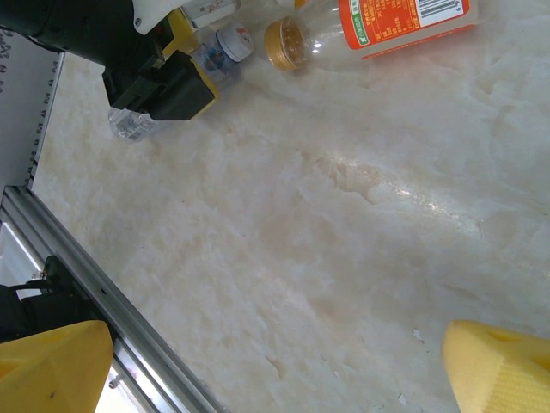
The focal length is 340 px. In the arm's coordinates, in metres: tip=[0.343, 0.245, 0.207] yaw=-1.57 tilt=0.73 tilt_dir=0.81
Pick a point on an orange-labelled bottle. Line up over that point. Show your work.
Orange-labelled bottle: pixel (404, 21)
Going straight down, the gripper lands at: (414, 263)
Gap right in the picture: about 0.007 m, ignoring height (the point only appears left of the landing spot because of the viewpoint)
Gap up in the picture: about 0.159 m
Picture right, in the arm's axes = (cos(yaw), sin(yaw)) = (cos(-1.57), sin(-1.57)) = (0.001, -1.000)
Picture up, in the arm's axes = (-sin(yaw), cos(yaw)) = (1.000, 0.001)
Move = gap right * picture right + gap up * picture up = 0.007 * (0.001, -1.000) + 0.159 * (1.000, 0.001) = (0.159, -0.007) m
Target = tip + move = (0.343, 0.245) + (0.159, -0.007) = (0.502, 0.238) m
Distance to move = sqrt(0.159^2 + (-0.007)^2) = 0.159 m
Already lined up (within 0.02 m)? 0.159 >= 0.02, so no
